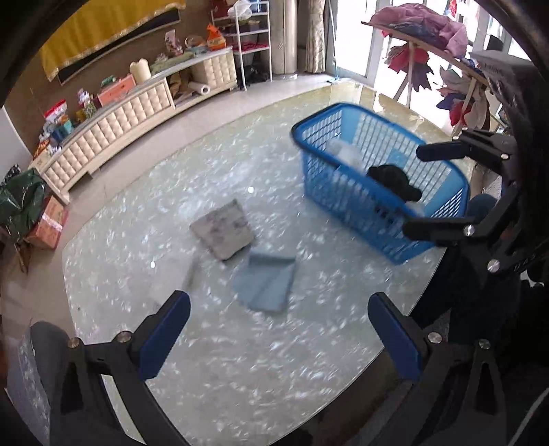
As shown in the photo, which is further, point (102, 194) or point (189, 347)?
point (102, 194)

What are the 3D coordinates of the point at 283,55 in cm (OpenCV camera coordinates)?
(6.4, -155.3, 140.5)

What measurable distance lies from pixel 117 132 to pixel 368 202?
5.150ft

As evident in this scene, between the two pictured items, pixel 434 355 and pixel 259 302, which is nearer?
pixel 434 355

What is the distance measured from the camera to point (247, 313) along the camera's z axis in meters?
0.274

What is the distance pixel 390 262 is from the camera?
0.994 feet

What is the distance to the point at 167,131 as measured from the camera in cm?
122.3

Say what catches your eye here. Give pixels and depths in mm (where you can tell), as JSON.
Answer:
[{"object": "white towel", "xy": [345, 152], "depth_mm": 296}, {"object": "clothes rack", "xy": [432, 45]}, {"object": "black cloth", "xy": [391, 178], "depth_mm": 269}, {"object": "blue basket", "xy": [343, 113], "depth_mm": 317}, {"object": "grey mottled cloth", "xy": [223, 230], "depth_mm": 328}, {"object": "light blue cloth", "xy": [268, 282], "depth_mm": 295}]

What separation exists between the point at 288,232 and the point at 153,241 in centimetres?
24.1

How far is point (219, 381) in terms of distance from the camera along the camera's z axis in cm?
22.3

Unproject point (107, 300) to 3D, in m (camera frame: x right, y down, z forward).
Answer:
(-0.305, 0.127, 0.270)

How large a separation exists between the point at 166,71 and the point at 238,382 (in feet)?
5.353

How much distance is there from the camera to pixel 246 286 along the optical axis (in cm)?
29.3

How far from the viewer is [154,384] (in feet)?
0.688

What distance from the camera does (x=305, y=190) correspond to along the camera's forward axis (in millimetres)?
352

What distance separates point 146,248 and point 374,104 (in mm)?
766

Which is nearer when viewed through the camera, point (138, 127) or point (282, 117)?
point (282, 117)

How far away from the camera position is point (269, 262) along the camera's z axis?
30.7 centimetres
